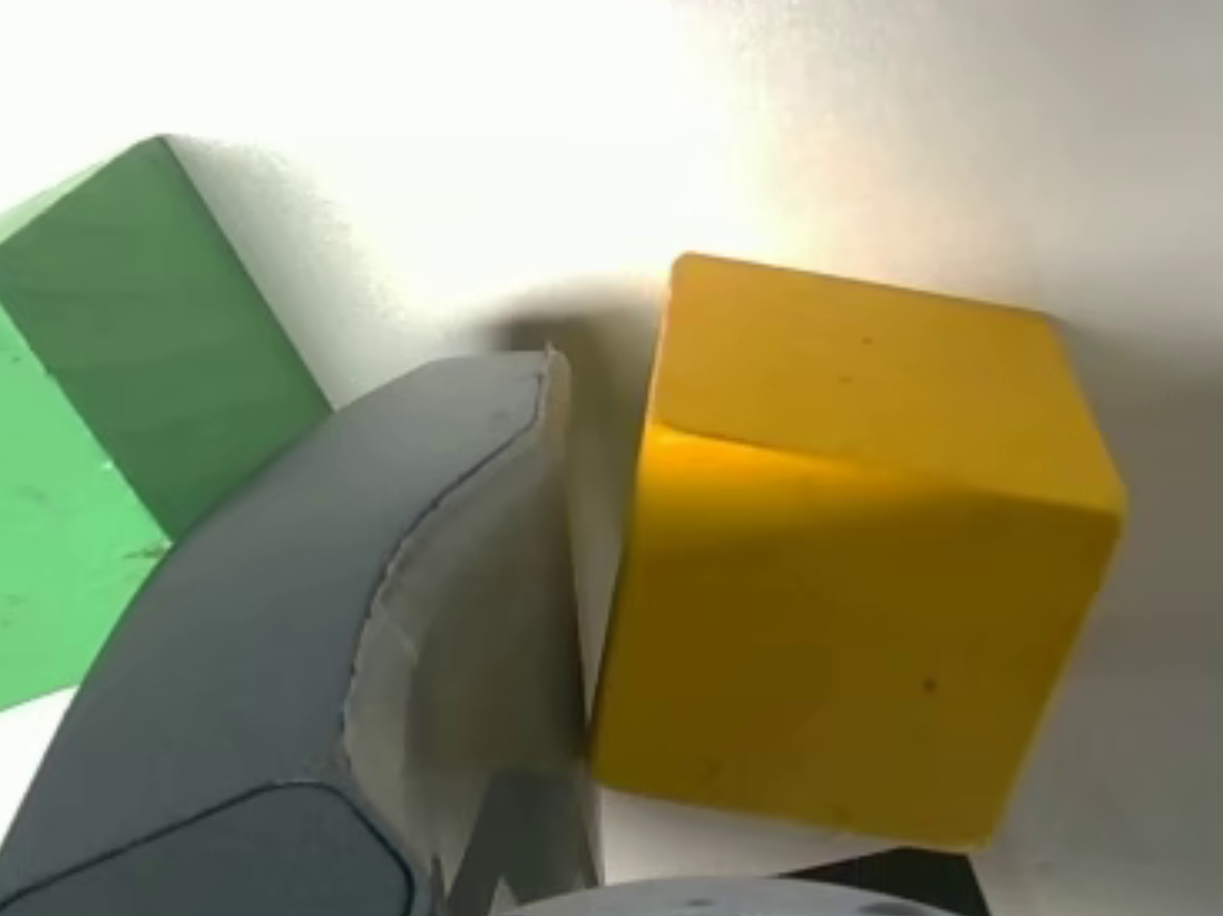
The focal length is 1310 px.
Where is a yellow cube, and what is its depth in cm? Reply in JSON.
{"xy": [873, 536], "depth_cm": 10.6}
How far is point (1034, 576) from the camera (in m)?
0.105
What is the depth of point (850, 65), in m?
0.127
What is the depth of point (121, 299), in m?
0.123
